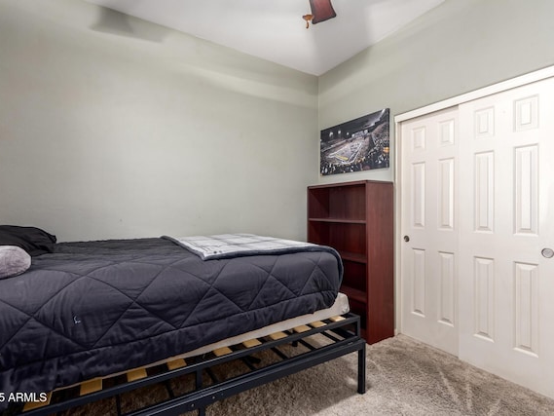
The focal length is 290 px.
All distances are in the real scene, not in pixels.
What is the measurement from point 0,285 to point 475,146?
8.81 feet

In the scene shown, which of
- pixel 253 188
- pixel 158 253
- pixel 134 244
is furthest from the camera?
pixel 253 188

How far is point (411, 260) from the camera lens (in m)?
2.49

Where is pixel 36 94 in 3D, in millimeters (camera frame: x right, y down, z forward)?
(-1756, -834, 2187)

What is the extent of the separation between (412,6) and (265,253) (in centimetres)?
227

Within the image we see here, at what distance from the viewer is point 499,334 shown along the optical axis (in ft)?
6.21

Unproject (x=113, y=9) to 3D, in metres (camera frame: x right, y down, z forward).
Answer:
(-1.35, -1.64, 2.44)

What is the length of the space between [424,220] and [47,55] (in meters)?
3.21

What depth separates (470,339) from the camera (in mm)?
2047

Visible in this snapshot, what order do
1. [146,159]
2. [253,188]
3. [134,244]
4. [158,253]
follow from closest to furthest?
[158,253] < [134,244] < [146,159] < [253,188]

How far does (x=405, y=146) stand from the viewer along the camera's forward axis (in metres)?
2.53

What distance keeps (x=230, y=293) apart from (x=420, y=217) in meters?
1.82

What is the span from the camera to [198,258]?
146 cm

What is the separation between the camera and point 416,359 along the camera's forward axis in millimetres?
2131

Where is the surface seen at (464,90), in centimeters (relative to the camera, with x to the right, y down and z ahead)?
(139, -87, 206)

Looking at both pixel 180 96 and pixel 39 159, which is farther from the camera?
pixel 180 96

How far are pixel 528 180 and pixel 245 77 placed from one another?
2.60 meters

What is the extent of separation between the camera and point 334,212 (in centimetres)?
326

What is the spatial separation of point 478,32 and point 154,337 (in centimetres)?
273

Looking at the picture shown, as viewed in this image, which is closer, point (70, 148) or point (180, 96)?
point (70, 148)

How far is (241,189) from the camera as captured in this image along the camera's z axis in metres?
3.01

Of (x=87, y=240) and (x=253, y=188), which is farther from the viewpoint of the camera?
(x=253, y=188)

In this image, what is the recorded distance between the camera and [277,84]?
3.22 meters
